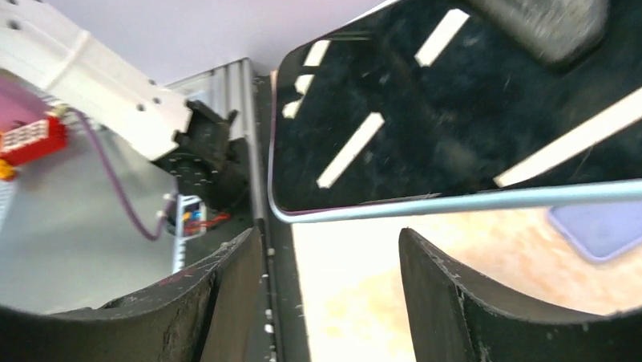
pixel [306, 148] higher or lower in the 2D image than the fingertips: higher
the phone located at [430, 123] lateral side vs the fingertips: right
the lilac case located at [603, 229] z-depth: 14.0 inches
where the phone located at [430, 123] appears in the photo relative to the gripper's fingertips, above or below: above
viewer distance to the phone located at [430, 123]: 4.0 inches
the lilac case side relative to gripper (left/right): right
